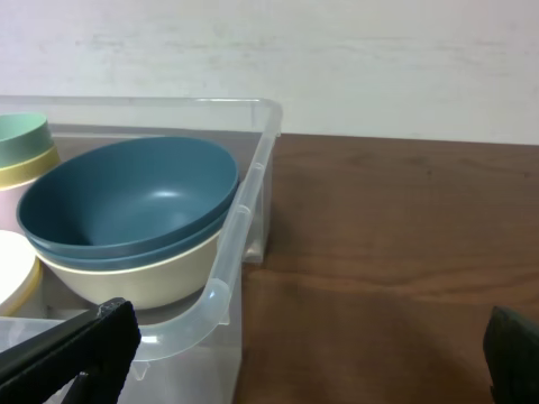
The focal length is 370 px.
The forward distance from the fingertips along the gripper's axis to the blue bowl seen at <143, 191> is 260 millimeters.
The forward distance from the fingertips along the gripper's axis to the yellow cup seen at <2, 177> is 191 millimeters.
From the hand's current position, the yellow cup seen at <2, 177> is to the left.
Measured left/right from the fingertips, the blue bowl seen at <143, 191> sits 163 millimeters to the left.
